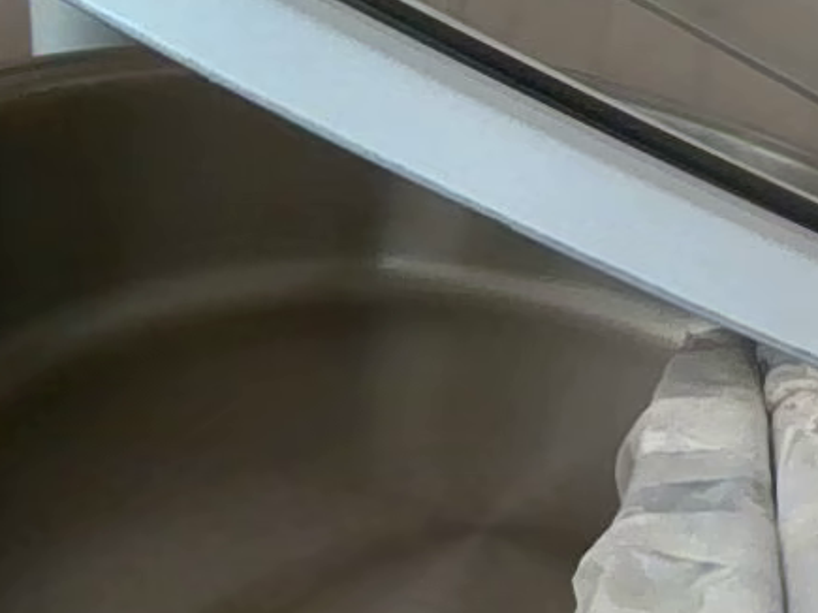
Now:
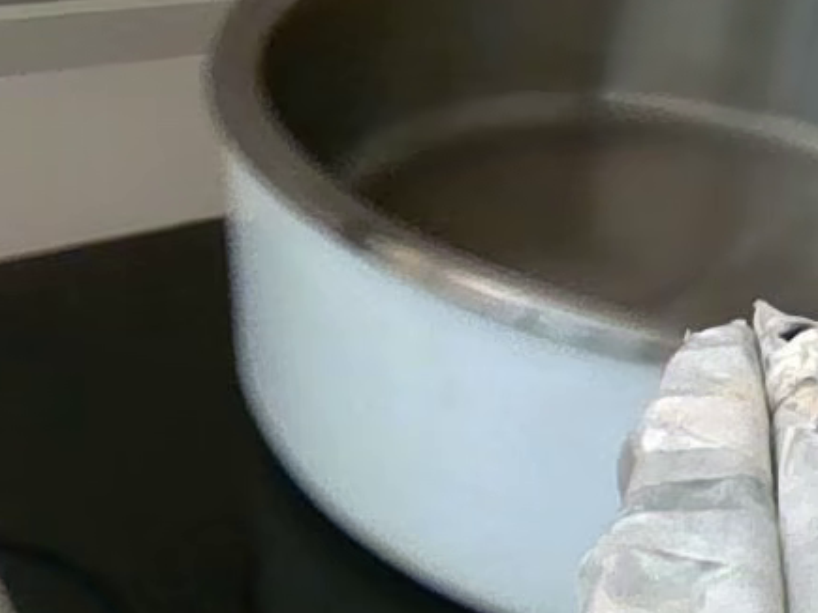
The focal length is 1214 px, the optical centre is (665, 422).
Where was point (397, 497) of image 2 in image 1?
out of view
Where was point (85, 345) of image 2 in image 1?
out of view
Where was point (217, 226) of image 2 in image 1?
out of view
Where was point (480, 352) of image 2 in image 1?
out of view
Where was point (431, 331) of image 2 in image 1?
out of view
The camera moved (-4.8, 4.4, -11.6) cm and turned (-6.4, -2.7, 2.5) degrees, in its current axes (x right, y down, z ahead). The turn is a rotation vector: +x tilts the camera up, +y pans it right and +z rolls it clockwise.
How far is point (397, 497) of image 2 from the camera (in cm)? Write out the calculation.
In image 1: out of view, so can't triangulate
Depth ≈ 32.6 cm
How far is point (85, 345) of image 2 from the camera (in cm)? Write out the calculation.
In image 1: out of view, so can't triangulate
Depth ≈ 40.9 cm
